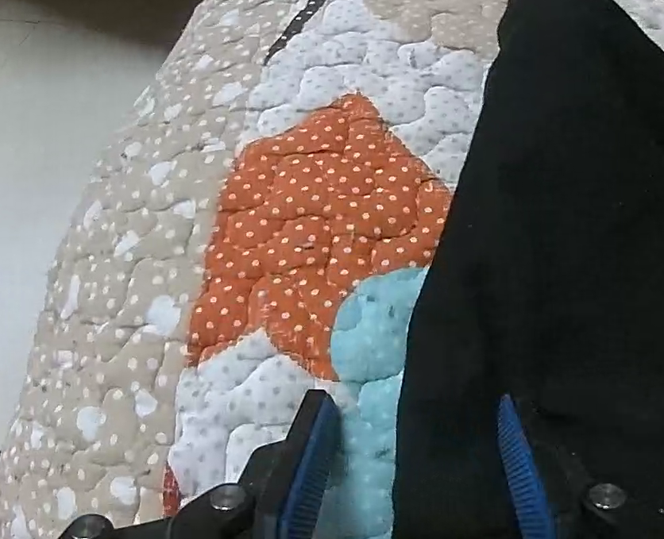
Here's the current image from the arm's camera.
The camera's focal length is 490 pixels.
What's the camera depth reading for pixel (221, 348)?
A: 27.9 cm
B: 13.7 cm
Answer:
B
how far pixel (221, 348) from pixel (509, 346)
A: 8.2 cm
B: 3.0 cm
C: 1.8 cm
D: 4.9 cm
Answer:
A
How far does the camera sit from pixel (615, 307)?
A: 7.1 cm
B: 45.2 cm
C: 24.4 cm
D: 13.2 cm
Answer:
D
